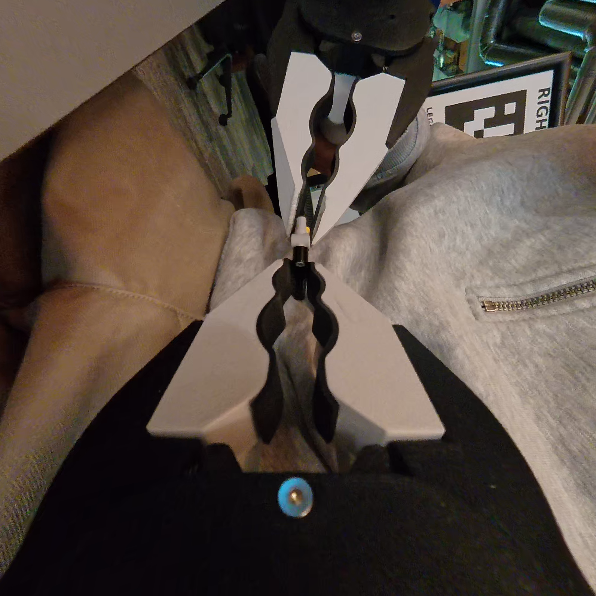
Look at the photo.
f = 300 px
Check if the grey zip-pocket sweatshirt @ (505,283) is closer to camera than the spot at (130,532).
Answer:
Nope.
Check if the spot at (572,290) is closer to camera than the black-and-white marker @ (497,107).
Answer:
Yep.
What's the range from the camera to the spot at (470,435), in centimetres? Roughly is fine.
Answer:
Roughly 6 centimetres from the viewpoint.
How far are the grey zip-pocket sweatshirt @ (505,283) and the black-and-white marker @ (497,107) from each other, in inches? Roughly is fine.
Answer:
Just about 25 inches.
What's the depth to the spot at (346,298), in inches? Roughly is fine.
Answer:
Depth: 4 inches.
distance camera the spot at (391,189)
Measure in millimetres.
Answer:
Somewhere near 319 millimetres.
